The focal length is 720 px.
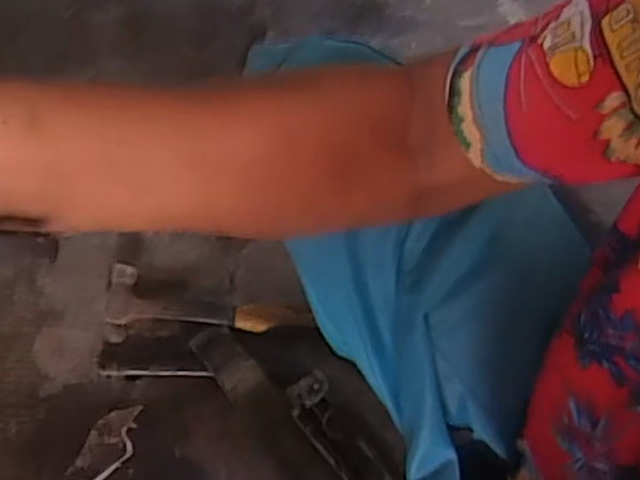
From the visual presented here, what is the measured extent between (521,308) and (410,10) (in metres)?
0.80

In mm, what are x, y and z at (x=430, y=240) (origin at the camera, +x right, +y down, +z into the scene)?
(73, 0, 485)

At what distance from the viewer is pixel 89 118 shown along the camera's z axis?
1.006 feet

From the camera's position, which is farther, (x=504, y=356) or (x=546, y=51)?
(x=504, y=356)

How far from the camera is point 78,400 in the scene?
0.80 meters

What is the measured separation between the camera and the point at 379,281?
0.50 metres

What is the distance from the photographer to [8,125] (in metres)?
0.28

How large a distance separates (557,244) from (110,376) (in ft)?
1.77

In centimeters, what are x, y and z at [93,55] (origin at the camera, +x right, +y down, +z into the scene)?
(-33.7, -27.5, 104.8)

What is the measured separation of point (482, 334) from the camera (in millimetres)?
505

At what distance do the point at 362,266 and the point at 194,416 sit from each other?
0.41 m

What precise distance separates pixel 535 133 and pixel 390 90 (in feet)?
0.26

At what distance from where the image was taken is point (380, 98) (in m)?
0.38

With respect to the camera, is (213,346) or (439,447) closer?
(439,447)

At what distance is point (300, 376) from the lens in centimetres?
87.2

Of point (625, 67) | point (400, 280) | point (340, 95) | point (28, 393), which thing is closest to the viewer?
point (625, 67)

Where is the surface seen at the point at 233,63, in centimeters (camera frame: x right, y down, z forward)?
(-13.6, -27.6, 111.8)

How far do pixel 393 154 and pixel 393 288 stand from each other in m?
0.14

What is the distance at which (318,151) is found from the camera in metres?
0.37

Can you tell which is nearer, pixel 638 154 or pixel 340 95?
pixel 638 154

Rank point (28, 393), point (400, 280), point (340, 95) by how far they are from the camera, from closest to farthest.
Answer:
point (340, 95) → point (400, 280) → point (28, 393)

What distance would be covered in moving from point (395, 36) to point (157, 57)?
37.9 cm

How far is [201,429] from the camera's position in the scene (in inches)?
32.10
